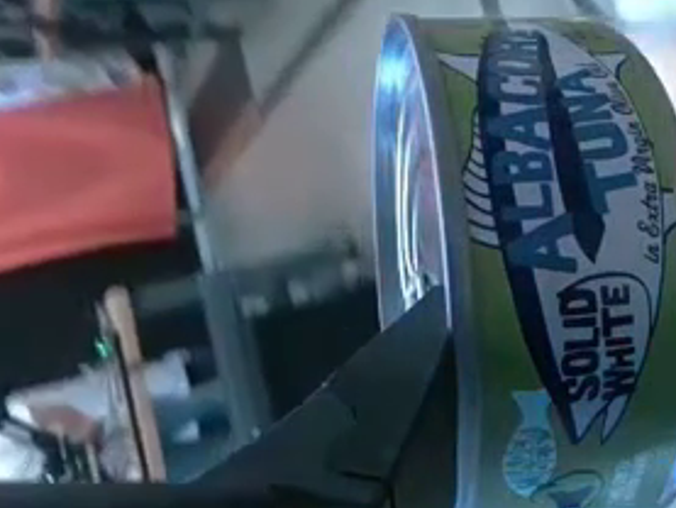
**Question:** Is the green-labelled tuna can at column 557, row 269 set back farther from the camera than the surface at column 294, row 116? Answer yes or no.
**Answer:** No

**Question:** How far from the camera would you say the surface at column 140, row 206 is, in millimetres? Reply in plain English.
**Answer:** The distance from the camera to the surface at column 140, row 206 is 4522 mm.

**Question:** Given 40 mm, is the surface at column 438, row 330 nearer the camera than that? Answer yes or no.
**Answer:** No

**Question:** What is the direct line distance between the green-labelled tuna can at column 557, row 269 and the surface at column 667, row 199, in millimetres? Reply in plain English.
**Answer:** Measured in 3D, the distance from the green-labelled tuna can at column 557, row 269 to the surface at column 667, row 199 is 17 mm.

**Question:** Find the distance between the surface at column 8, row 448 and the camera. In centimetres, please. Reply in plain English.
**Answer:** The distance from the camera to the surface at column 8, row 448 is 323.2 cm.

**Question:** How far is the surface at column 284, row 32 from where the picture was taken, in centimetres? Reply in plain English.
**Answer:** The surface at column 284, row 32 lies at roughly 311.8 cm from the camera.

